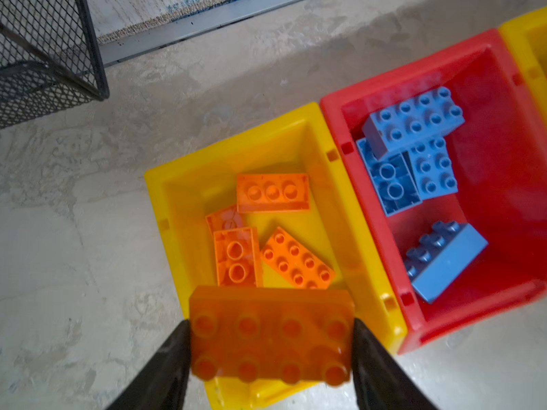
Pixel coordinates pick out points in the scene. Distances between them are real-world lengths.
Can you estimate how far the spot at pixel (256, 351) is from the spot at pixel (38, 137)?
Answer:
30.1cm
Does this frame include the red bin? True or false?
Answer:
true
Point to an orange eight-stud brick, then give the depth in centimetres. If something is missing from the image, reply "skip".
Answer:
(273, 354), 8.5cm
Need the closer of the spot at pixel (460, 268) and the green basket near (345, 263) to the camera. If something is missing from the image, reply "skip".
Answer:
skip
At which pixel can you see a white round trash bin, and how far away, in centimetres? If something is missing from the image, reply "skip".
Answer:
skip
